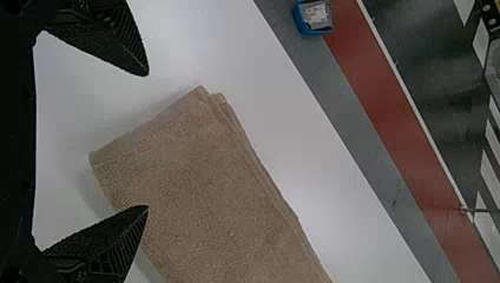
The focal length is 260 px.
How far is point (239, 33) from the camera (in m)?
0.370
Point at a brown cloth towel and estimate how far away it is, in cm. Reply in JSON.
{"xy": [181, 166], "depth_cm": 28.0}
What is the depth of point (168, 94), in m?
0.290
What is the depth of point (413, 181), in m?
2.328
